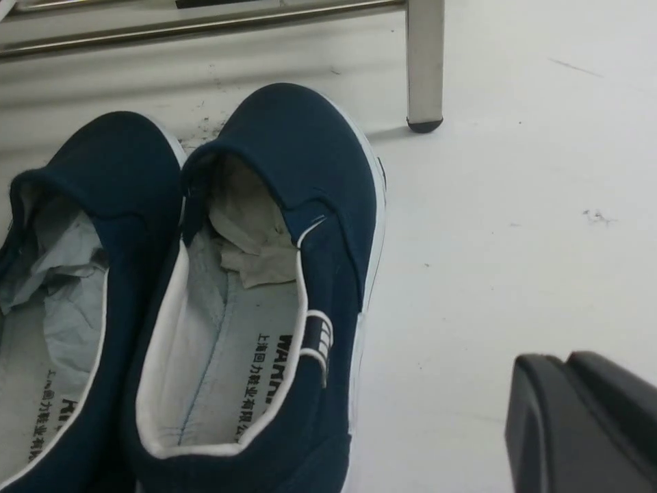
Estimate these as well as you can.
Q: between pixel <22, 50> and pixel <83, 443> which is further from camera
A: pixel <22, 50>
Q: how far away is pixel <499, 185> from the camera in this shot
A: 13.4 inches
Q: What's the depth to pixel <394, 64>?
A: 17.9 inches
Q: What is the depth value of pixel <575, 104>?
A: 15.4 inches
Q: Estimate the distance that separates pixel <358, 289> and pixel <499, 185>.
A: 5.2 inches
